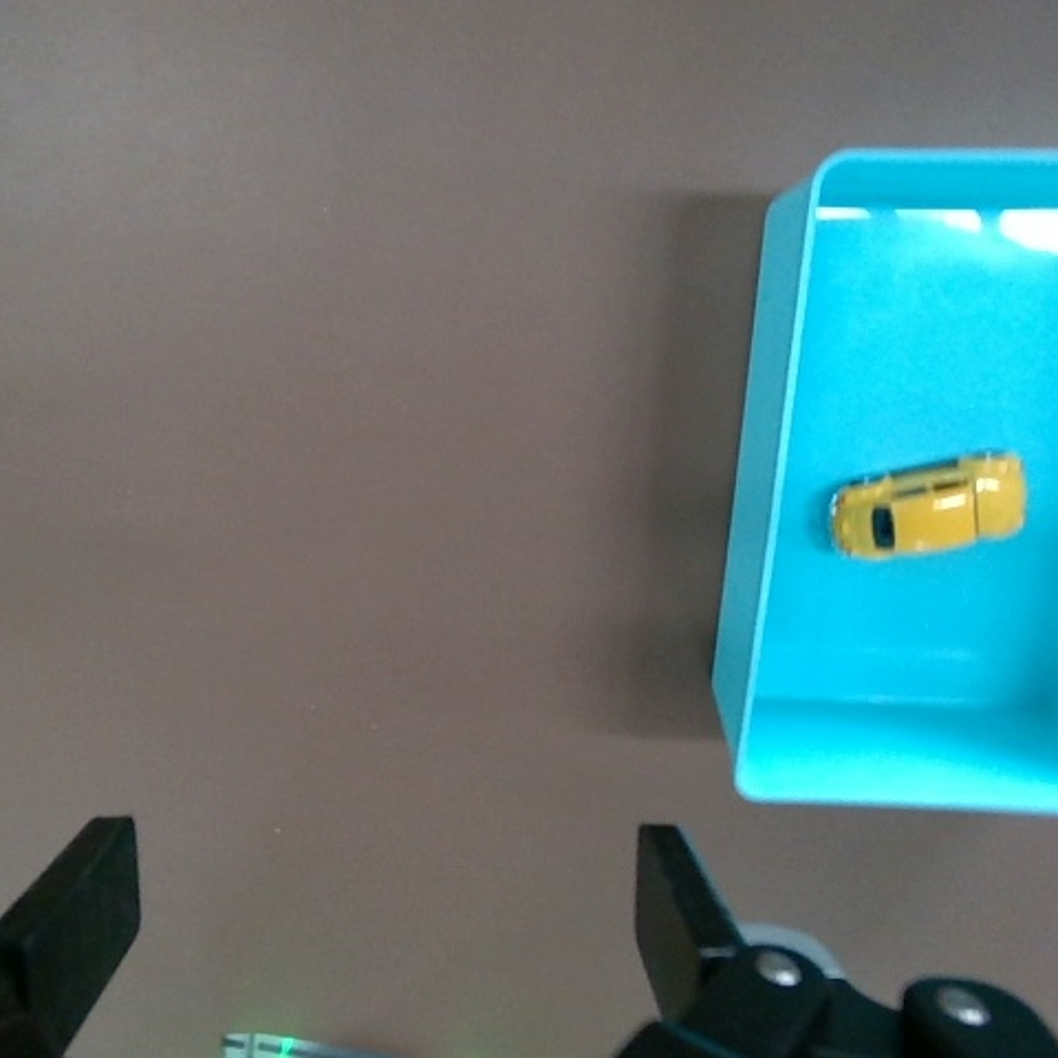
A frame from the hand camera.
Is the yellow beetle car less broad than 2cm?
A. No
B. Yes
A

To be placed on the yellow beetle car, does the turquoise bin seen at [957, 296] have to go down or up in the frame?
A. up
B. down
B

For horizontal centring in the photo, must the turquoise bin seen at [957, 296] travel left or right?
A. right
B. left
B

